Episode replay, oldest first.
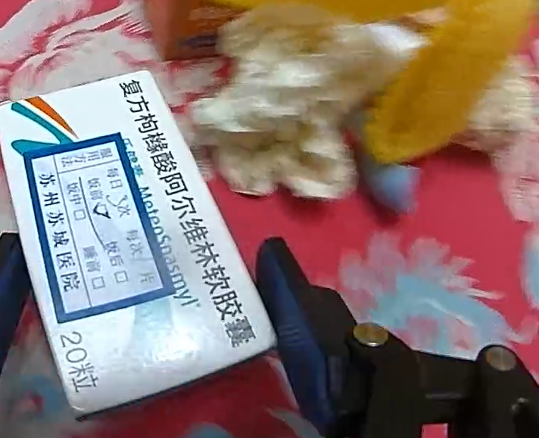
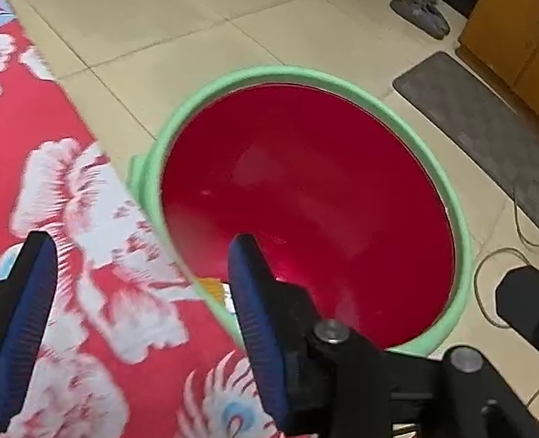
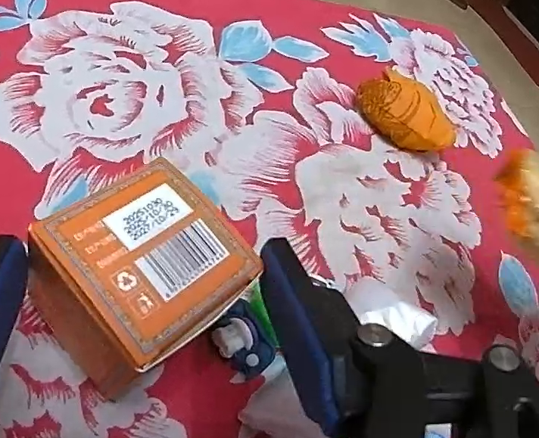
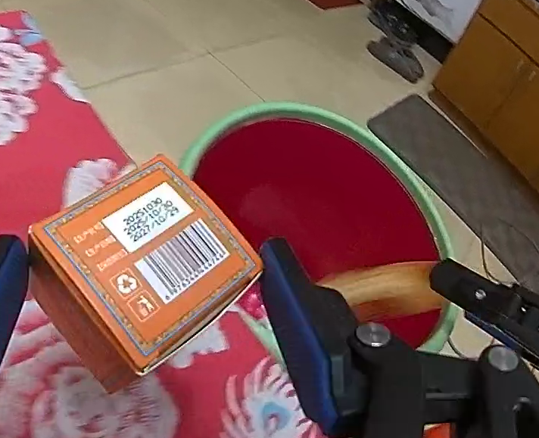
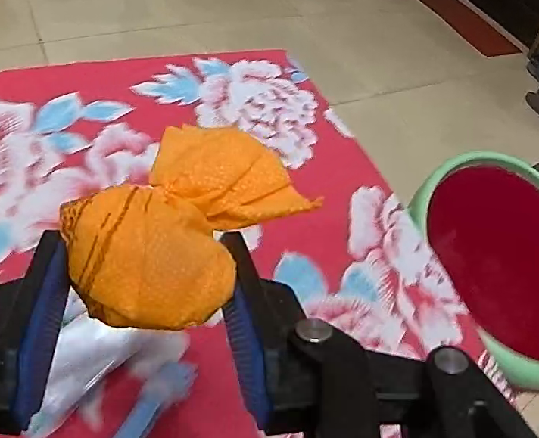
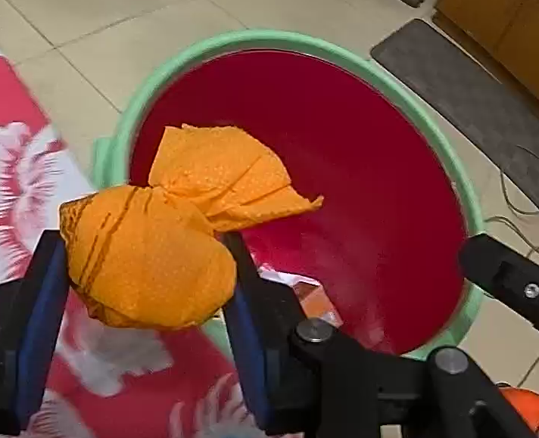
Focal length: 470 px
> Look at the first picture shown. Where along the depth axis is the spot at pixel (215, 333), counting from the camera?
10.5 cm.
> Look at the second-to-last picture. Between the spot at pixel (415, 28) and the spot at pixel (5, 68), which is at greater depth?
The spot at pixel (415, 28).
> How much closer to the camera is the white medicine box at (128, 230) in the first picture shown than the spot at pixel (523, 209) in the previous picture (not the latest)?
35.9 cm.
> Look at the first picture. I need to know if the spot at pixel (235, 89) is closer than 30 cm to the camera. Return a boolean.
True
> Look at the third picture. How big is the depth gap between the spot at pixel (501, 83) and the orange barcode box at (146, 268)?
160.2 cm.
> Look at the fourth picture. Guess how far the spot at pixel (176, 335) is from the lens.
10.5 cm.
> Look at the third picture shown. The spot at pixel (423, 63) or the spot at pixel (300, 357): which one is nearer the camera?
The spot at pixel (300, 357).
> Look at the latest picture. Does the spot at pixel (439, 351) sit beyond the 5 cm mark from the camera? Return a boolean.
True
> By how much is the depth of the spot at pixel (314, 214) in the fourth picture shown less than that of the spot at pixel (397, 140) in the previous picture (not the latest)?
87.2 cm.
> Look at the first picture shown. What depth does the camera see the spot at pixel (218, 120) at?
15.0 cm.
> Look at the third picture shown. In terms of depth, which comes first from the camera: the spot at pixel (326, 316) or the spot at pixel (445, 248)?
The spot at pixel (326, 316).
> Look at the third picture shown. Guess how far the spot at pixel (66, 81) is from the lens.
19.1 cm.
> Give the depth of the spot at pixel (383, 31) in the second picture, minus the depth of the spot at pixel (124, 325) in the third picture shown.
153.2 cm.
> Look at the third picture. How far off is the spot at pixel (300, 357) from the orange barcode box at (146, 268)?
4.2 cm.
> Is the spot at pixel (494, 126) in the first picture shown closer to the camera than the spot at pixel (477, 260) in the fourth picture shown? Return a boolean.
True
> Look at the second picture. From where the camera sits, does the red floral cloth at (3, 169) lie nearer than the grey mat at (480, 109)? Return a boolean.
True
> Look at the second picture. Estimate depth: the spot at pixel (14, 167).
22.8 cm.
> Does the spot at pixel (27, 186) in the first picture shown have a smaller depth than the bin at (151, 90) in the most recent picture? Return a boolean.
True
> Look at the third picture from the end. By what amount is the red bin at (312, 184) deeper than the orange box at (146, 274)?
34.2 cm.
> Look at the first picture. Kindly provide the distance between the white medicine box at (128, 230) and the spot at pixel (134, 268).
1.0 cm.
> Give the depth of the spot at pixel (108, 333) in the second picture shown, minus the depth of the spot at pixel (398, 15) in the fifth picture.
-175.6 cm.
